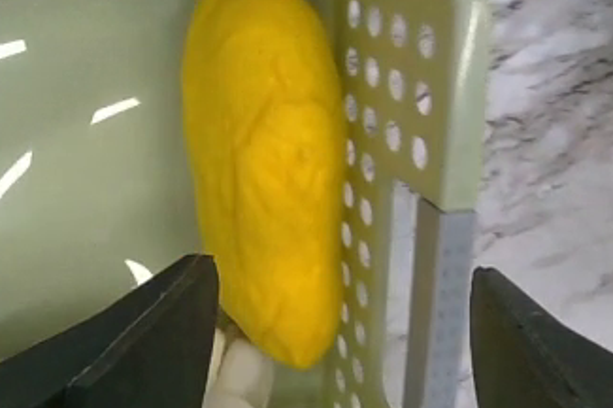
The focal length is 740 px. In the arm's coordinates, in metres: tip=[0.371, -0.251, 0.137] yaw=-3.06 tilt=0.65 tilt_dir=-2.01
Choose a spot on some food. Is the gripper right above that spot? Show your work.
Food: pixel (265, 125)
Going straight down, the gripper lands at: (264, 190)
Error right in the picture ≈ 0.001 m
Error up in the picture ≈ 0.018 m
Picture right, in the arm's axes = (cos(yaw), sin(yaw)) = (cos(-3.06), sin(-3.06)) = (-0.997, -0.082)
Picture up, in the arm's axes = (-sin(yaw), cos(yaw)) = (0.082, -0.997)
Move = error right × picture right + error up × picture up = 0.001 × (-0.997, -0.082) + 0.018 × (0.082, -0.997) = (0.000, -0.018) m
Goal = tip + move = (0.371, -0.251) + (0.000, -0.018) = (0.371, -0.269) m
Length of the move = √(0.000² + (-0.018)²) = 0.018 m
Lined up (within 0.02 m)? 0.018 < 0.02, so yes
